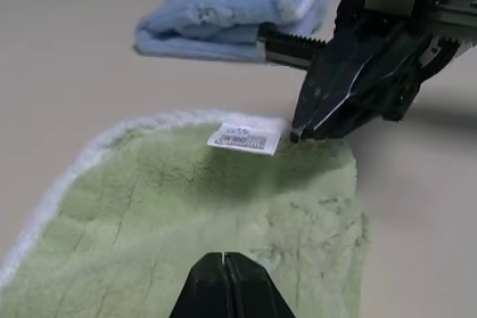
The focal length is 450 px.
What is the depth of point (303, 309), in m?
0.17
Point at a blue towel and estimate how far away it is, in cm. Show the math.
Position in the image: (208, 18)
Opposite edges: (148, 15), (325, 15)
Span in pixels = 325 − 148 = 177 px
True span ≈ 17.0 cm
Distance = focal length × true span / span in pixels = 450 × 17.0 / 177 = 43.2 cm
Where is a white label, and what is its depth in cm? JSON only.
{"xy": [262, 143], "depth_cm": 19.5}
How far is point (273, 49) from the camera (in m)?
0.24
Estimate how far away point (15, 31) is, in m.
0.52
